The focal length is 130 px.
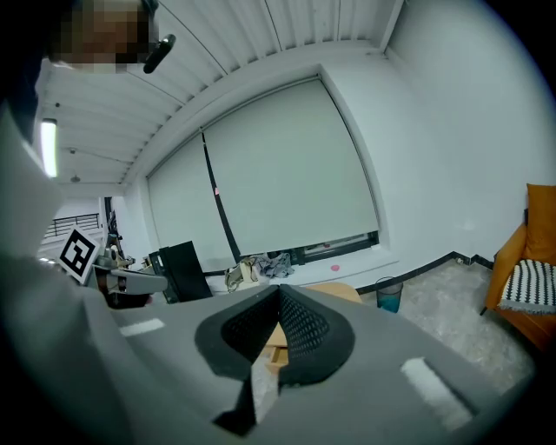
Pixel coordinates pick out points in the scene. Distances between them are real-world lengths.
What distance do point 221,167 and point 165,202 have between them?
1.392m

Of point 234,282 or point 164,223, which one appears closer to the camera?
point 234,282

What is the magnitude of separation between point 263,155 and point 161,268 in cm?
161.8

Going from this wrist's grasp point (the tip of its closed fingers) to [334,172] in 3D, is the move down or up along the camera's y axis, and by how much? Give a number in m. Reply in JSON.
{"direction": "up", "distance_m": 0.498}

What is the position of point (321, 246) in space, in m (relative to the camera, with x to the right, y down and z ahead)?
(0.562, 0.375, 1.608)

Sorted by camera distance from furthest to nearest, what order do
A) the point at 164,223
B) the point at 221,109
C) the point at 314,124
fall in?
1. the point at 164,223
2. the point at 221,109
3. the point at 314,124

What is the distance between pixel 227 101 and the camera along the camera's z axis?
1.220 meters

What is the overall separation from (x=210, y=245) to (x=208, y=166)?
111.4 cm

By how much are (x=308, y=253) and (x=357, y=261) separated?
61.2 cm

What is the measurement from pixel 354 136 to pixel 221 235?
6.338ft

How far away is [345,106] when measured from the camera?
0.952 meters

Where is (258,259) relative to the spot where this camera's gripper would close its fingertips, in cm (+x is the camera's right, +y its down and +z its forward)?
(-20.3, 39.3, 122.3)

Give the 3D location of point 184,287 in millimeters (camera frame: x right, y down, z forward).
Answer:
(-955, 714, 1065)

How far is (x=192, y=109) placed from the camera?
122.8 centimetres

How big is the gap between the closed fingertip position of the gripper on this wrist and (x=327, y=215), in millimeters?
1275

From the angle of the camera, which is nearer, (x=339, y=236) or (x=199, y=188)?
(x=339, y=236)

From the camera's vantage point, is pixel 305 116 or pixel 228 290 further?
pixel 228 290

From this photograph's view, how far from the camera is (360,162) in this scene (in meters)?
1.106

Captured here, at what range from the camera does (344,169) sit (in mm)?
1160

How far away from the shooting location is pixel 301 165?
1277 millimetres

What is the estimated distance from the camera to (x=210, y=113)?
131.9cm

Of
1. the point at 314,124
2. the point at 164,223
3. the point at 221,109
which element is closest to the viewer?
the point at 314,124

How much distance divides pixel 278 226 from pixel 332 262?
2.347 ft

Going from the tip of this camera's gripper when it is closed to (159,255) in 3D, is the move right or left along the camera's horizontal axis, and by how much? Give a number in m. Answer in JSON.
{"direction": "left", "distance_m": 1.132}

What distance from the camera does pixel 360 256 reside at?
3.917ft

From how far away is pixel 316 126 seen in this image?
117.1 centimetres

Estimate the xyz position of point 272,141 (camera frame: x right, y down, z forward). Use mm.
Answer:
(-65, -840, 1315)
